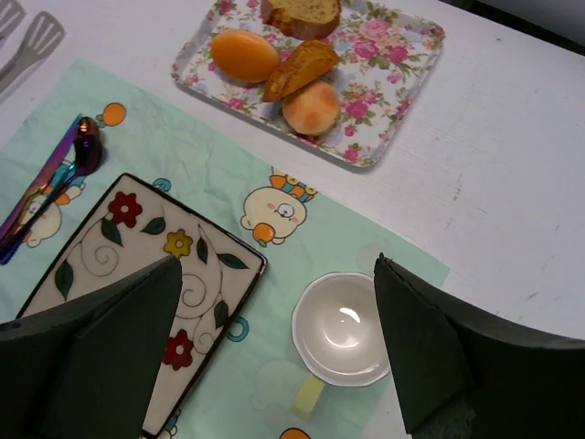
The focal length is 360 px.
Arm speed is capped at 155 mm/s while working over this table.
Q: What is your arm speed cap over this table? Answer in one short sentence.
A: My arm speed is capped at 155 mm/s.
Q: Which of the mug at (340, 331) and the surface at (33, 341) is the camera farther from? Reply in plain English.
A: The mug at (340, 331) is further away.
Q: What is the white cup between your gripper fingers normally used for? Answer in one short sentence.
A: It is normally used for holding drinks.
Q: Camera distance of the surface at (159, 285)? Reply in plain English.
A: Its depth is about 0.123 m.
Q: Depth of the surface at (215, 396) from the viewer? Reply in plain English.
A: It's 0.363 m away.
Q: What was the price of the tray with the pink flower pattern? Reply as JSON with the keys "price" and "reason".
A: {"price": null, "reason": "I can't tell the price from the photo."}
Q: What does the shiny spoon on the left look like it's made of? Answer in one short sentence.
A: It seems to be made of metal.
